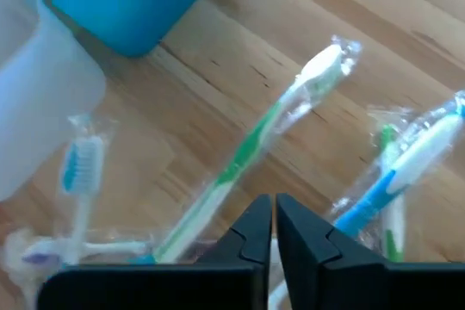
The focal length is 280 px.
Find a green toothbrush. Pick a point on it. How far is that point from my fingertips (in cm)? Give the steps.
Where the fingertips would meet: at (277, 202), depth ~ 10.9 cm
Green toothbrush: at (329, 67), depth ~ 17.6 cm
Ahead = object depth - fingertip depth = 17.6 - 10.9 = 6.7 cm
Right of the fingertips ~ 4.0 cm
Down from the fingertips ~ -7.4 cm
Total distance = sqrt(ahead**2 + right**2 + down**2) = sqrt(6.7**2 + 4.0**2 + (-7.4)**2) = 10.8 cm
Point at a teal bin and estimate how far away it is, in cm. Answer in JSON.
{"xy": [130, 24], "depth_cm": 15.9}
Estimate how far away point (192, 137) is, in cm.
17.7
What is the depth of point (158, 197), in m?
0.171
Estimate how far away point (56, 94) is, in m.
0.150
